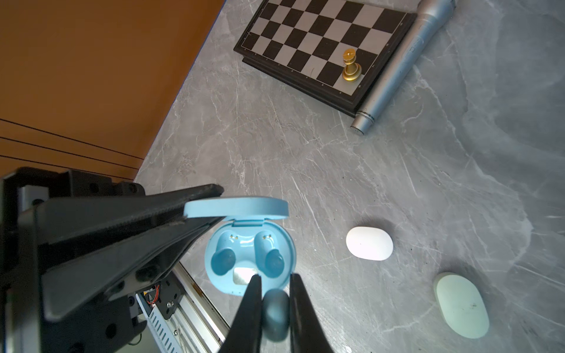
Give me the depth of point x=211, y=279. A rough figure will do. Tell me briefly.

The range from the camera to point x=211, y=279 is 12 cm.

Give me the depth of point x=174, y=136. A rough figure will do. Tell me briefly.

The range from the camera to point x=174, y=136 is 55 cm.

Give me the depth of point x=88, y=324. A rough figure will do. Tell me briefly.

The range from the camera to point x=88, y=324 is 10 cm.

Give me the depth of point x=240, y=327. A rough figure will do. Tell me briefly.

The range from the camera to point x=240, y=327 is 6 cm.

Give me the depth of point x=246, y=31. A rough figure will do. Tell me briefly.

The range from the camera to point x=246, y=31 is 45 cm.

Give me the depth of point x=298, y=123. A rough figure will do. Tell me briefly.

The range from the camera to point x=298, y=123 is 39 cm.

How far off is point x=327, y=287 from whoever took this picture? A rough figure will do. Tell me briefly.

The distance from the camera to point x=327, y=287 is 31 cm.

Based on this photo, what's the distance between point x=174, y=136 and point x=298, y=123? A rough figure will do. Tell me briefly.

The Euclidean distance from point x=174, y=136 to point x=298, y=123 measures 36 cm.

